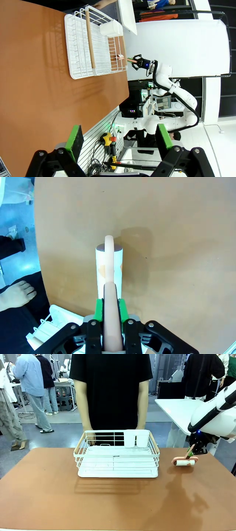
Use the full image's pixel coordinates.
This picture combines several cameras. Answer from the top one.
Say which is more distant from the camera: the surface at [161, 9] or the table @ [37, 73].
The surface at [161, 9]
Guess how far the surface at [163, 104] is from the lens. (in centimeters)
318.1 centimeters
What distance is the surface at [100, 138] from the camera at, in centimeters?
93.7 centimeters
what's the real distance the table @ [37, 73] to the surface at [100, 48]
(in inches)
19.3 inches
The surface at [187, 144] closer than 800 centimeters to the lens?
Yep
